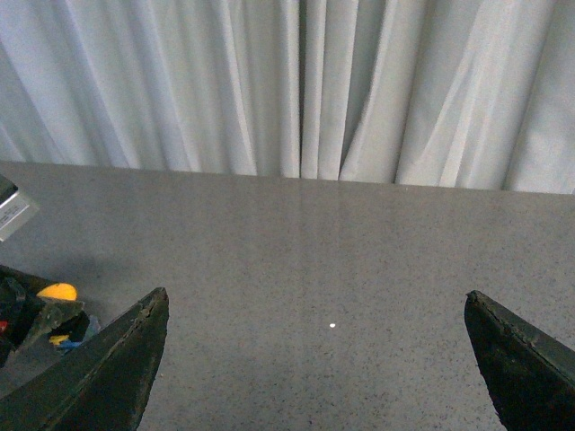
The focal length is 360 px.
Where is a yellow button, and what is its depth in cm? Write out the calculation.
Pixel: (58, 291)
Opposite edges: (41, 289), (78, 292)
Size in the image = √((78 − 41)² + (292 − 289)²) = 37 px
Real size ≈ 3.3 cm
Depth = focal length × real size ÷ size in the image = 360 × 3.3 ÷ 37 = 32.1 cm
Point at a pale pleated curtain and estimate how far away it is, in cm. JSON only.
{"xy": [296, 90], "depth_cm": 60.2}
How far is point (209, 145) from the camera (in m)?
0.724
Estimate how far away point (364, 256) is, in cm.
49.8
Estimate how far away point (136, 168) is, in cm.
77.0
